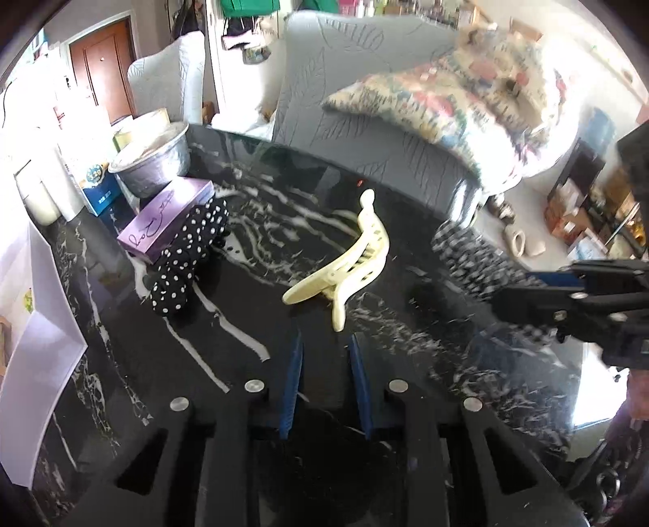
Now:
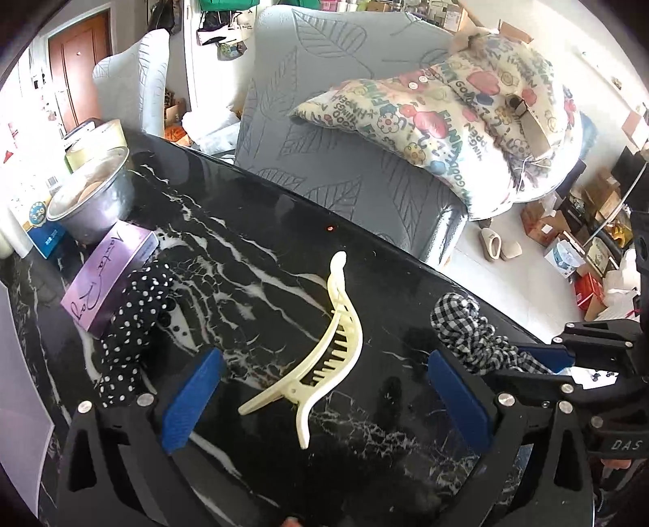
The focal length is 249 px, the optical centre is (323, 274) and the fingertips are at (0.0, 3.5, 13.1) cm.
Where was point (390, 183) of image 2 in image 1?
[411, 163]
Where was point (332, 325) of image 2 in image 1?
[364, 234]
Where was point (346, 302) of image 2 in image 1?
[375, 221]
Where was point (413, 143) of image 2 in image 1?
[426, 121]
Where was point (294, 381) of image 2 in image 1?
[332, 270]
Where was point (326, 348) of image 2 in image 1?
[359, 255]
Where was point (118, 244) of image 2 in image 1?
[178, 191]
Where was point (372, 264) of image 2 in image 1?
[396, 208]
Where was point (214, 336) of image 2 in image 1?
[264, 252]
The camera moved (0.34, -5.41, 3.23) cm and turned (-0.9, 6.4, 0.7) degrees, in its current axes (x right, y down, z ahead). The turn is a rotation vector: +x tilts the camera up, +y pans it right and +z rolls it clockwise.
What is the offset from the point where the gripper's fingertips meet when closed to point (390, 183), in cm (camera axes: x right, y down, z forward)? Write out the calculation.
Same point in image 1: (411, 163)
Lens distortion: too large to triangulate
Depth by eye ≈ 30.8 cm
Right of the camera ≈ 9.0 cm
Down from the camera ≈ -12.0 cm
Offset = (right, down, depth) - fingertips = (9.0, -12.0, 30.8) - (0.0, 3.5, 13.1) = (9.0, -15.5, 17.7) cm
Would the fingertips close on that exact spot? no
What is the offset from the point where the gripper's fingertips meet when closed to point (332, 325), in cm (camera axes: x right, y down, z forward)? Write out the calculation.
Same point in image 1: (364, 234)
Lens distortion: small
With the camera's turn undone = (364, 234) rotated by (0.9, -6.4, -0.7) degrees = (335, 230)
Disparity in y = 230 - 325 = -95 px
Pixels from centre = 230 - 274 = -44 px
Depth = (focal length · move down - pixels from centre · move ahead) / disparity = (249 · (-5.41) - (-44) · 3.23) / (-95) = (-1347.09 - (-142.12)) / (-95) = -1204.97 / (-95) = 12.7 cm
Right of the camera = (x - centre x) · depth / focal length = (332 - 323) · 12.7 / 249 = 0.5 cm
Down from the camera = (y - centre y) · depth / focal length = (325 - 274) · 12.7 / 249 = 2.6 cm
Offset = (right, down, depth) - fingertips = (0.5, 2.6, 12.7) - (0.0, 3.5, 13.1) = (0.5, -0.9, -0.4) cm
Would the fingertips close on that exact spot? yes
